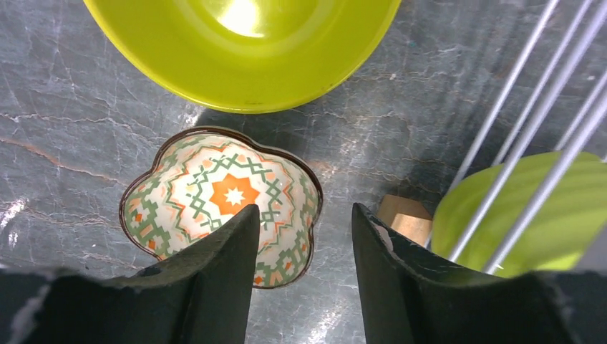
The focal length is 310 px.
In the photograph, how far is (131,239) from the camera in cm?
15.4

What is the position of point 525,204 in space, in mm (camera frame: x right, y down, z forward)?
(100, 15, 142)

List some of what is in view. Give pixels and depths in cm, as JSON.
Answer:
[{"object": "patterned bowl", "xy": [222, 201], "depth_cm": 18.5}, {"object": "table", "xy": [65, 107], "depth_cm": 16.5}]

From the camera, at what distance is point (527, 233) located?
136mm

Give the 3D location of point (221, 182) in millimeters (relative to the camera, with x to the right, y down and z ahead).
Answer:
(-50, 5, 180)

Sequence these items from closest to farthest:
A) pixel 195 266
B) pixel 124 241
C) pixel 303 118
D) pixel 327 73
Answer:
pixel 195 266
pixel 327 73
pixel 303 118
pixel 124 241

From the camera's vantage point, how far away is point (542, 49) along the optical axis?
6.58 inches

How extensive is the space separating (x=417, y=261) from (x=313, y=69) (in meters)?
0.087

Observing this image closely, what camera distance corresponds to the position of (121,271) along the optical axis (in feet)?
0.692

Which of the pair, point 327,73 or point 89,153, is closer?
point 327,73

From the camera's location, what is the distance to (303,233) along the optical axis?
166 millimetres

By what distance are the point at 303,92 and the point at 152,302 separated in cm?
9.2

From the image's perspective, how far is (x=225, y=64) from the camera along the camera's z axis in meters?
0.141

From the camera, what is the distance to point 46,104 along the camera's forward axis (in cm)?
16.4

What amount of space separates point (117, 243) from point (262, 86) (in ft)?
0.497

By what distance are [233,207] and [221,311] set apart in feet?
0.345

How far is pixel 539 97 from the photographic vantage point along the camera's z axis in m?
0.178

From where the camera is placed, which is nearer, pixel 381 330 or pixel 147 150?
pixel 381 330
